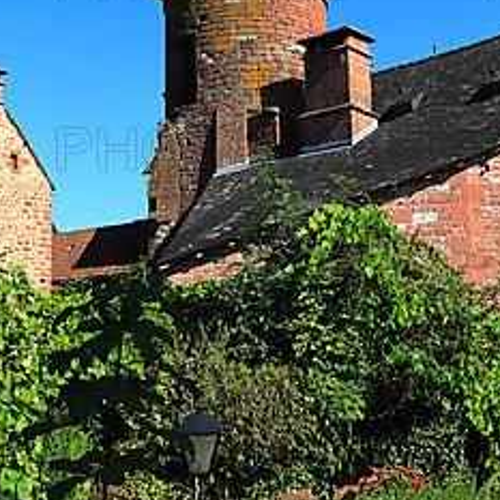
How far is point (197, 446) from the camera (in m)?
4.44
